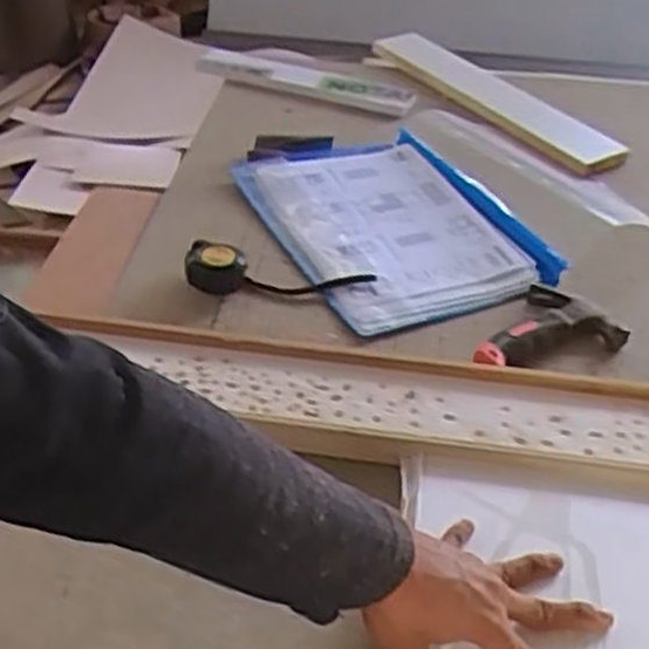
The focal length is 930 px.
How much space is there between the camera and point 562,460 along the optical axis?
2.521 ft

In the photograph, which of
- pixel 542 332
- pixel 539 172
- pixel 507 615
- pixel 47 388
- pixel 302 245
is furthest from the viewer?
pixel 539 172

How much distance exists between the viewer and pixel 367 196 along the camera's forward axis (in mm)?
1121

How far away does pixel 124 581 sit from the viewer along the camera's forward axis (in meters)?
0.67

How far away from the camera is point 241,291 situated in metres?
0.95

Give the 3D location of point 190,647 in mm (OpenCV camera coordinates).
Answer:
(-91, 219, 637)

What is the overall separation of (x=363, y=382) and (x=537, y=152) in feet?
1.75

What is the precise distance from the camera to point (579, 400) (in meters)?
0.83

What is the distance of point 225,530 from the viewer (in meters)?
0.49

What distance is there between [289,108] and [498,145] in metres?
0.31

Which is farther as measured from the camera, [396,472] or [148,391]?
[396,472]

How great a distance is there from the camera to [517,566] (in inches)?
26.71

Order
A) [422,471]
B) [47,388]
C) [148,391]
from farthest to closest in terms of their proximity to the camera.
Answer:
1. [422,471]
2. [148,391]
3. [47,388]

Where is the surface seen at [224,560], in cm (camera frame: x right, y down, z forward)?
(-5.5, 12.9, 51.2)

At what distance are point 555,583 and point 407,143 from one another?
0.66 m

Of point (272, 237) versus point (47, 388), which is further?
point (272, 237)

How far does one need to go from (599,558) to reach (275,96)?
33.76 inches

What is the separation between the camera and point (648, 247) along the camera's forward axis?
1023 mm

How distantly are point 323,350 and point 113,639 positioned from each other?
1.097 ft

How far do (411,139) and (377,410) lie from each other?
0.49 metres

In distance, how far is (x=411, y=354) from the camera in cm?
87.1

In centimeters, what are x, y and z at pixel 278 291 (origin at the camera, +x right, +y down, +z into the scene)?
(-4.9, -3.5, 97.2)

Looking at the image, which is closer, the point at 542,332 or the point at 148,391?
the point at 148,391
